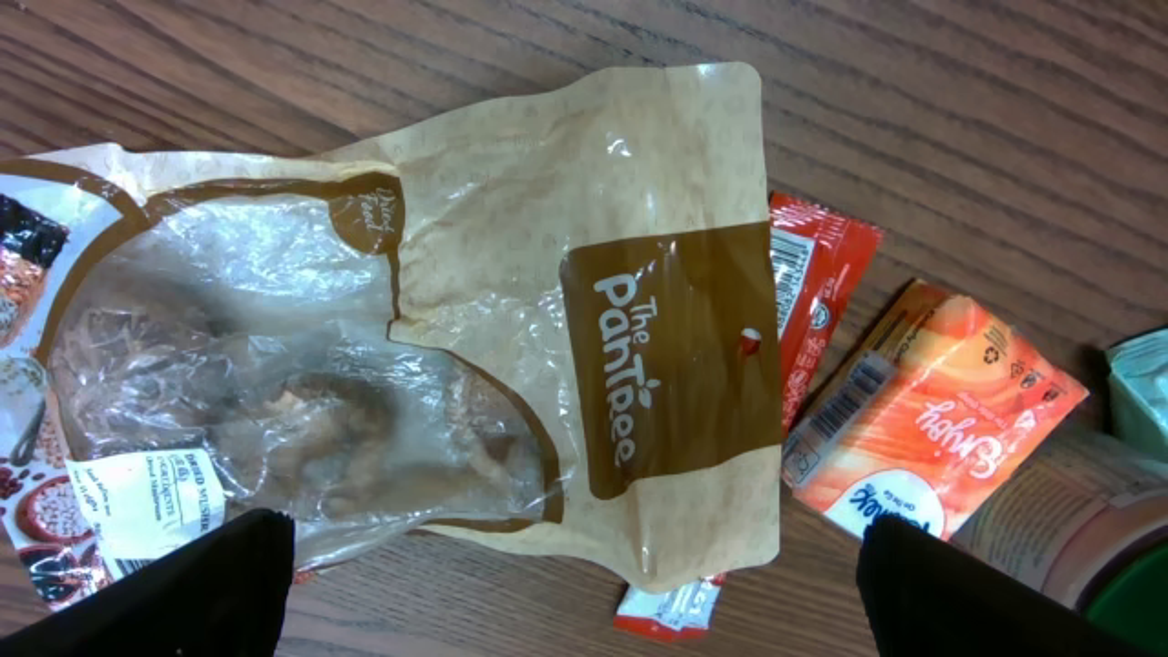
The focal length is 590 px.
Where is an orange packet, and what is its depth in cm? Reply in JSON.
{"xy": [938, 407], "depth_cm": 16.6}
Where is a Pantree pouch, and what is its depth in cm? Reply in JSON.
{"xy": [415, 325], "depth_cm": 16.0}
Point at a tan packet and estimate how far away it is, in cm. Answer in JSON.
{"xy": [557, 210], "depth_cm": 15.0}
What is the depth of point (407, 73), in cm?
15.9
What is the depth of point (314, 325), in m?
0.163
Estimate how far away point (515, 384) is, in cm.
15.9
